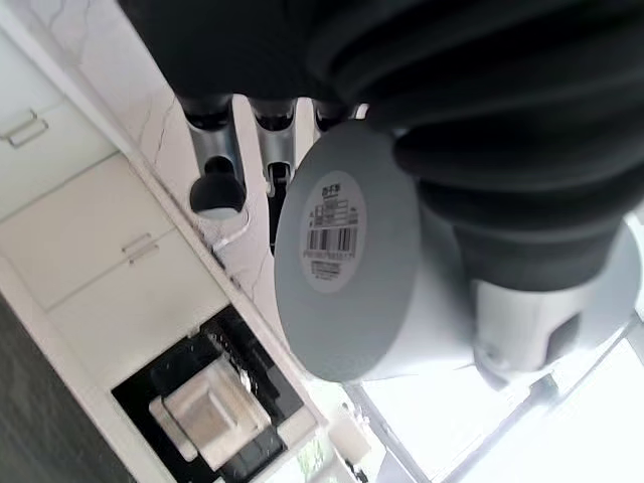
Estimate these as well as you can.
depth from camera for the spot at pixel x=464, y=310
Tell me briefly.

The spot at pixel x=464, y=310 lies at roughly 7.6 cm from the camera.

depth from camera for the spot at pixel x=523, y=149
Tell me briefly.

The spot at pixel x=523, y=149 lies at roughly 4.9 cm from the camera.

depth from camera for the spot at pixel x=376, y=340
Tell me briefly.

The spot at pixel x=376, y=340 lies at roughly 8.2 cm from the camera.

